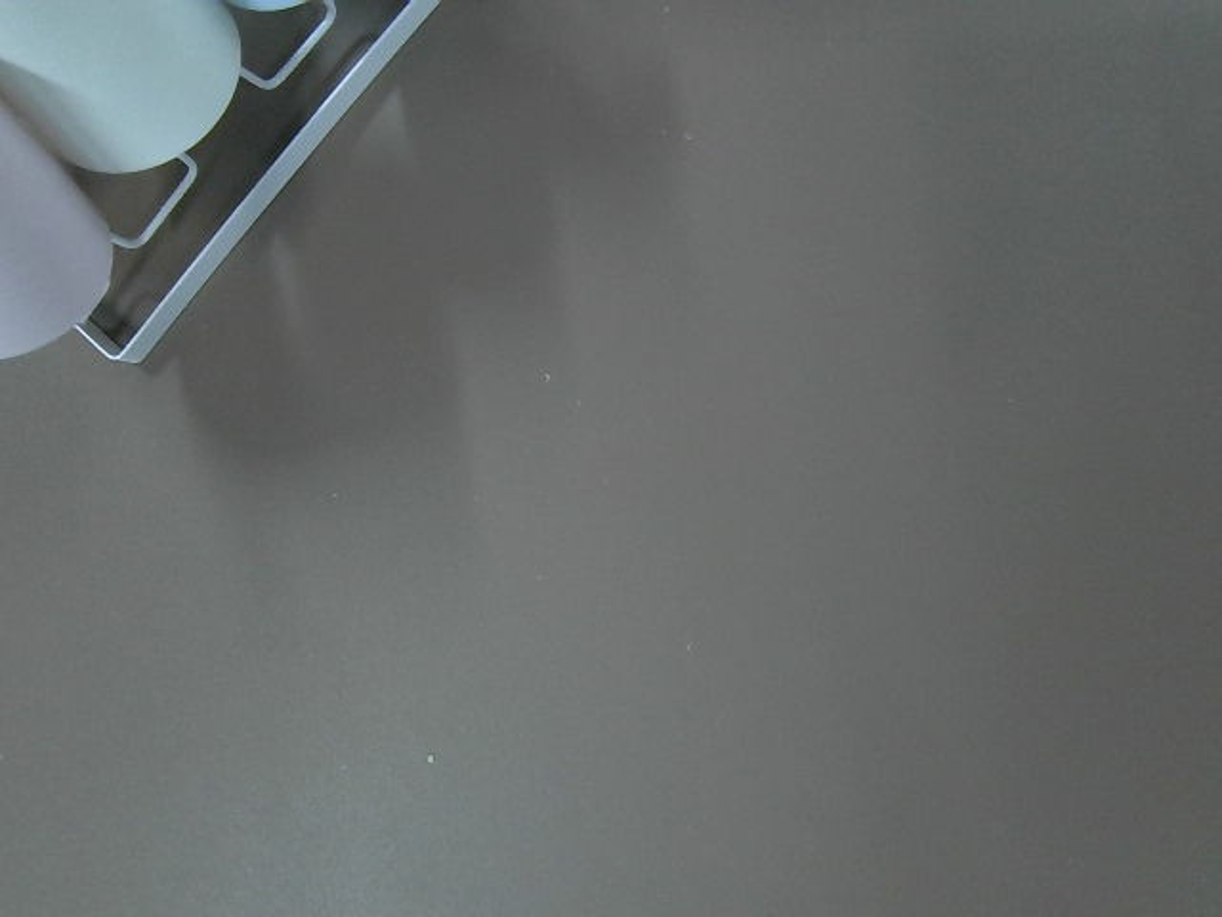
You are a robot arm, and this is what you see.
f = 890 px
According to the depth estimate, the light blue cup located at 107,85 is 25.9 cm from the camera.
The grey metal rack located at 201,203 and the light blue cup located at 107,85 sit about 11.6 cm from each other.
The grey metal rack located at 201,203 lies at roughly 37.2 cm from the camera.
